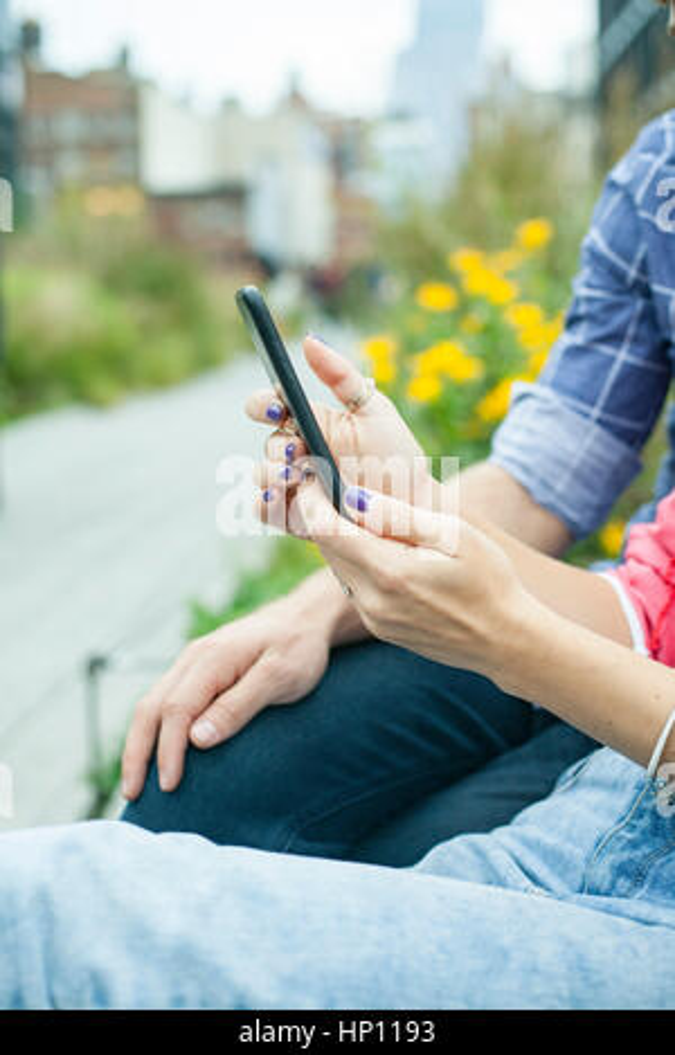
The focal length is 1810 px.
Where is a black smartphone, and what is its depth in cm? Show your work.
Pixel: (291, 390)
Edges: (244, 289), (347, 514)
Size in pixels = √((347 - 244)² + (514 - 289)²) = 247 px
Actual size ≈ 13.0 cm
Distance = focal length × actual size / size in pixels = 1810 × 13.0 / 247 = 95.3 cm
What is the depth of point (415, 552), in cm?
91.8
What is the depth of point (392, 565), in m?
0.915
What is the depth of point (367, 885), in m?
0.914
